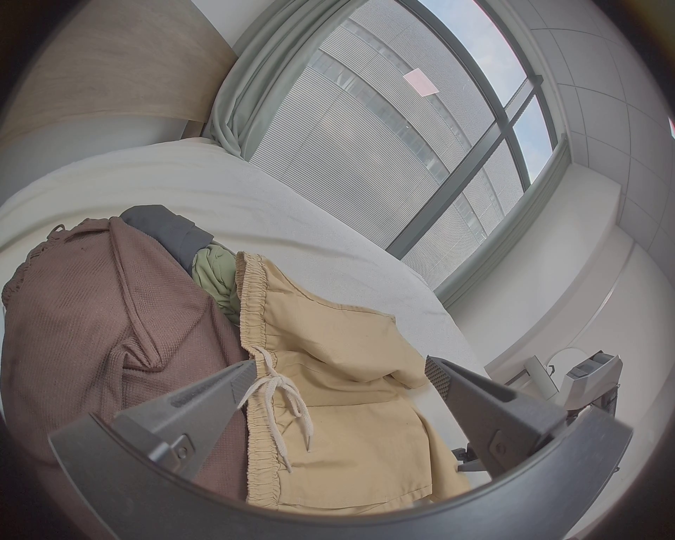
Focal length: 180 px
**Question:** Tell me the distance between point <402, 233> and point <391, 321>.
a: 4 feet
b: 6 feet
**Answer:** a

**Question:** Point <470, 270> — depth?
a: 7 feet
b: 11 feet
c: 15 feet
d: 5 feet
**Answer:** d

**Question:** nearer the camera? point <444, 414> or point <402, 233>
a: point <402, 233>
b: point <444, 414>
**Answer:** b

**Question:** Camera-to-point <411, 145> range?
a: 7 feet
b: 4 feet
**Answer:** b

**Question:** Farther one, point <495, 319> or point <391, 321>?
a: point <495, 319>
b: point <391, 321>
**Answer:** a

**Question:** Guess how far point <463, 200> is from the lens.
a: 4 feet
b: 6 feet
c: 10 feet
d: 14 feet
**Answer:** a

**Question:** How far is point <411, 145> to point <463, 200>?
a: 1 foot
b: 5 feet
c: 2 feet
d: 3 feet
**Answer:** c

